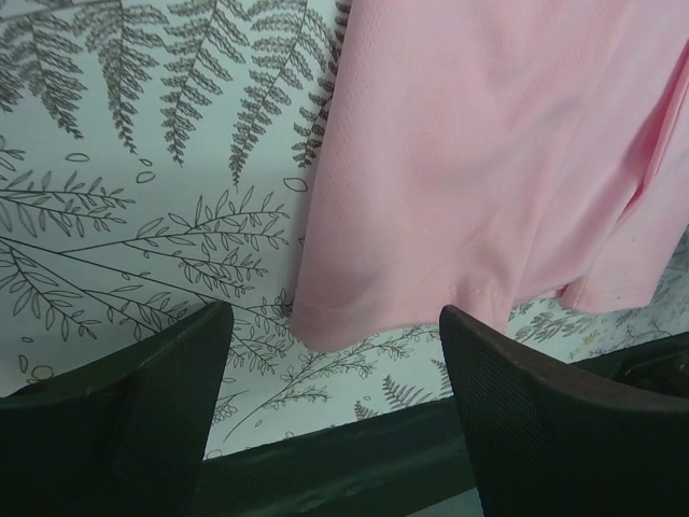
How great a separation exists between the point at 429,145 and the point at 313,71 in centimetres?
5.4

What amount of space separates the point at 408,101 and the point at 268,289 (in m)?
0.08

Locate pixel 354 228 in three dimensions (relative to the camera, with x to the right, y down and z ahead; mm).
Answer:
(7, -12, 149)

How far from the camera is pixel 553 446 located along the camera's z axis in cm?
7.1

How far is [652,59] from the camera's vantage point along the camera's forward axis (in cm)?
18.9

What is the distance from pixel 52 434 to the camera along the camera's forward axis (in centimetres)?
5.8

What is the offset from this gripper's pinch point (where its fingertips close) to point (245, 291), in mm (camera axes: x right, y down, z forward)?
(-31, -8, 3)

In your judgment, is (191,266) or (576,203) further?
(576,203)

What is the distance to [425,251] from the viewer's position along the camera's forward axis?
0.589 feet

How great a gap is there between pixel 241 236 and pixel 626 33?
0.18 meters

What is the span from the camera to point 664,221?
25.3cm

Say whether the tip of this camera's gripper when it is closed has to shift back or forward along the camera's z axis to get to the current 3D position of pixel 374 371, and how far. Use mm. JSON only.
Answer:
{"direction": "forward", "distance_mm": 60}

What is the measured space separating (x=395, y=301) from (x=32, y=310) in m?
0.13

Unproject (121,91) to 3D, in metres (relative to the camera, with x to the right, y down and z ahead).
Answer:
(-0.055, -0.044, 0.106)

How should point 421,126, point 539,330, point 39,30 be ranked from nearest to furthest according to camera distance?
1. point 39,30
2. point 421,126
3. point 539,330

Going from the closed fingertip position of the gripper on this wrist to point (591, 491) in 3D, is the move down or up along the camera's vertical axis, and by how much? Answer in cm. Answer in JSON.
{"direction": "down", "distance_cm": 1.7}

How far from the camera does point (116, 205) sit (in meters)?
0.12

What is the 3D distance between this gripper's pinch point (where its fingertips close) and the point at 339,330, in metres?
0.02

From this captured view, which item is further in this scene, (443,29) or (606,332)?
(606,332)

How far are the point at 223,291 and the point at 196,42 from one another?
78mm

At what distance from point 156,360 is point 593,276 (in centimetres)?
23.6

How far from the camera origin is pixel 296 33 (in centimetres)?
11.8

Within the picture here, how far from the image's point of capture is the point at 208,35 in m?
0.11

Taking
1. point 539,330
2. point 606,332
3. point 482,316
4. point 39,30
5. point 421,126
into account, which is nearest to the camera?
point 39,30

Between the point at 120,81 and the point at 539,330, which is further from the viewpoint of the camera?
the point at 539,330

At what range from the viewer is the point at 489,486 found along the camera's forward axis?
0.10m

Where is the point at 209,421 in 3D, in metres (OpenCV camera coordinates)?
(-0.039, 0.049, 0.128)
